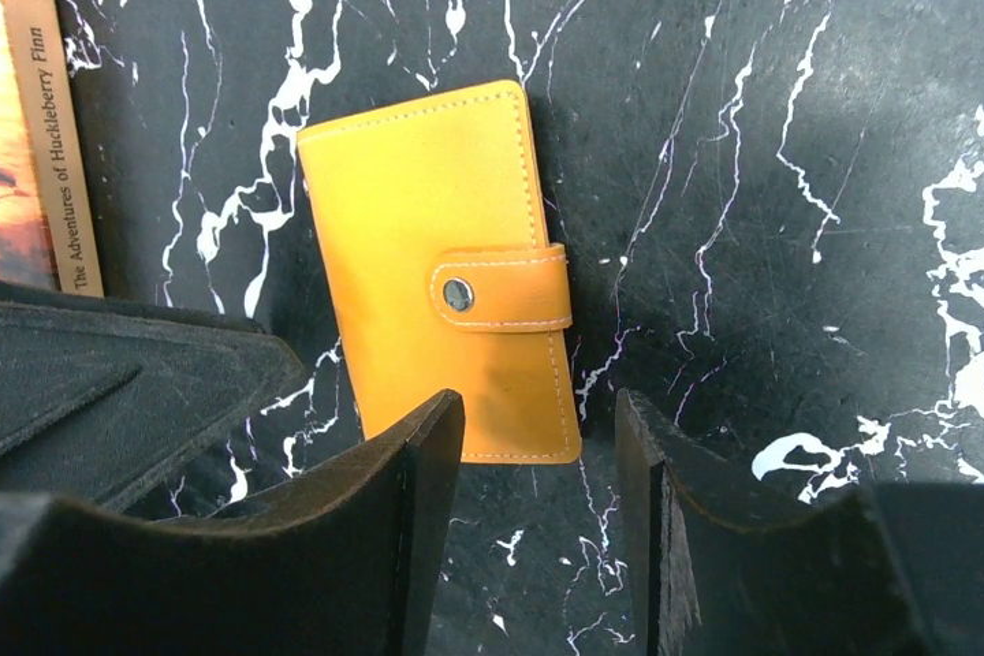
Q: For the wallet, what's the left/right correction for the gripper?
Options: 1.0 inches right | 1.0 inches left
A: 1.0 inches left
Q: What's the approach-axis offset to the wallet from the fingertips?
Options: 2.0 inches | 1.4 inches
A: 1.4 inches
